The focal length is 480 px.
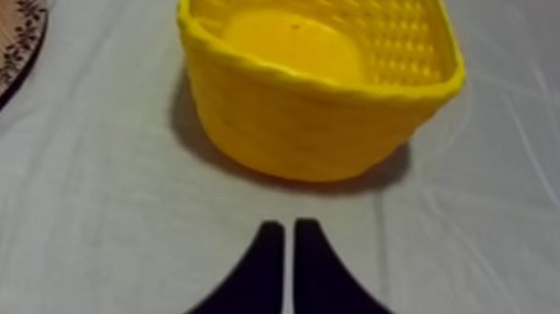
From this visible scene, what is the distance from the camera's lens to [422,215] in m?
0.341

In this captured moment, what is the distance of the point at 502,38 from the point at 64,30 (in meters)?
0.501

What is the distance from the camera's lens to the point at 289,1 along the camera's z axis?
43.5cm

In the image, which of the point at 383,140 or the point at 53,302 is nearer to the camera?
the point at 53,302

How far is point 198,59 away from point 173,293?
0.430ft

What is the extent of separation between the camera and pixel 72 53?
1.158 ft

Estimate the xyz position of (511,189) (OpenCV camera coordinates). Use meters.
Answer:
(0.201, 0.029, 0.384)

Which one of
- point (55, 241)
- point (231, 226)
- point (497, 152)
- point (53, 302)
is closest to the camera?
point (53, 302)

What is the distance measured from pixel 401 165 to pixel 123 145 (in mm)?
208

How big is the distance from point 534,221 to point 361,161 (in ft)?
0.602

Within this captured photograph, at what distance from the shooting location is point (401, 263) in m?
0.311

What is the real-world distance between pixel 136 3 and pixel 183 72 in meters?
0.100

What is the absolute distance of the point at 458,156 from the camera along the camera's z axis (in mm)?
391

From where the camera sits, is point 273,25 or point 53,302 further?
point 273,25

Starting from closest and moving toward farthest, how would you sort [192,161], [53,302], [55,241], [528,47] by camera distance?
1. [53,302]
2. [55,241]
3. [192,161]
4. [528,47]

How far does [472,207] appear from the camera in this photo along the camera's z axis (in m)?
0.359

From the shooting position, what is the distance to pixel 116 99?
1.103 feet

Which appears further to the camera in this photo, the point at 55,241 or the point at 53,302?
the point at 55,241

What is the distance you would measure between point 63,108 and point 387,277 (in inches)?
9.93

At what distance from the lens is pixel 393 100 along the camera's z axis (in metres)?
0.248

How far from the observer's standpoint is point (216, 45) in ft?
0.778

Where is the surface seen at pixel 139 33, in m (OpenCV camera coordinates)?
(-0.120, -0.103, 0.384)

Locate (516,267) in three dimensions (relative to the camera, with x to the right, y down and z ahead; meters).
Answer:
(0.181, 0.087, 0.332)
